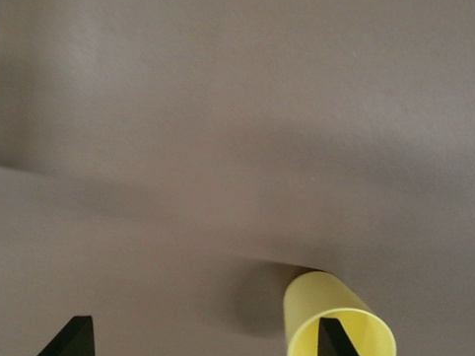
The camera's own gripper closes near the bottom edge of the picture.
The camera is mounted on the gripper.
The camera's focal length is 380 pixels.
After going 250 mm forward, am I still short of the cup? Answer: no
What is the lateral distance, with direction, from the gripper tips to the cup? Answer: right 75 mm
